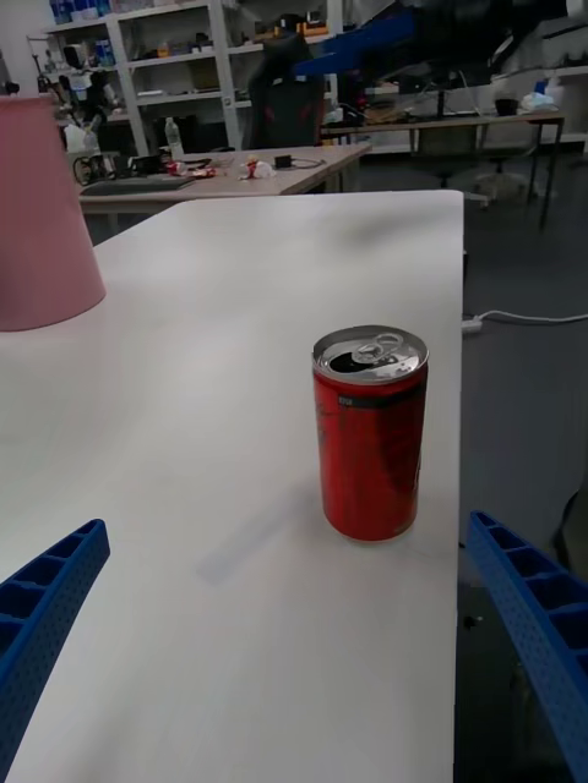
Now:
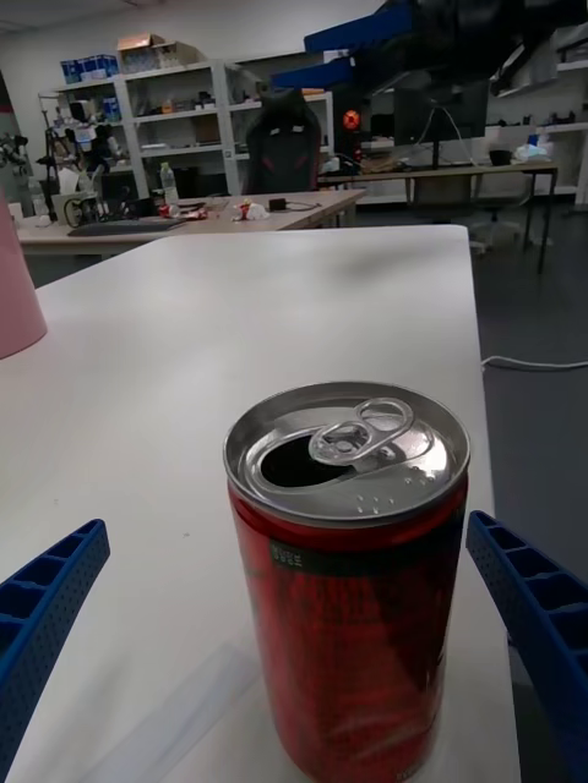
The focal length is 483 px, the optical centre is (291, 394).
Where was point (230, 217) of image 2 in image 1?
[238, 175]
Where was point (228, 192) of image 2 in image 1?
[230, 145]
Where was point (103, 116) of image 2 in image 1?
[96, 61]
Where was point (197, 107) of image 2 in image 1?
[194, 49]
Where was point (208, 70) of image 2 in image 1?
[205, 9]
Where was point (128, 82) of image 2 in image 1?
[120, 22]
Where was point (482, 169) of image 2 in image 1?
[487, 119]
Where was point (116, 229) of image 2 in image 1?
[127, 188]
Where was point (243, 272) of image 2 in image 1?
[263, 237]
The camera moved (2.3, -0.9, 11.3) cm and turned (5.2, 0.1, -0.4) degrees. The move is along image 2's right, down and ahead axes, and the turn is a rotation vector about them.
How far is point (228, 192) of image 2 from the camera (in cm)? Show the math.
Match in image 1: (230, 145)
Lens distortion: small
Corrected for the turn = (230, 145) rotated by (-5.2, -0.1, 0.4) degrees = (233, 198)
Shift in y = 198 − 192 = 6 px, too small to triangulate
Depth ≈ 692.4 cm
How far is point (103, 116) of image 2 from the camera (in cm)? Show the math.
Match in image 1: (96, 61)
Lens distortion: small
Corrected for the turn = (96, 61) rotated by (-5.2, -0.1, 0.4) degrees = (108, 121)
Shift in x = 108 − 103 = 5 px, too small to triangulate
Depth ≈ 677.8 cm
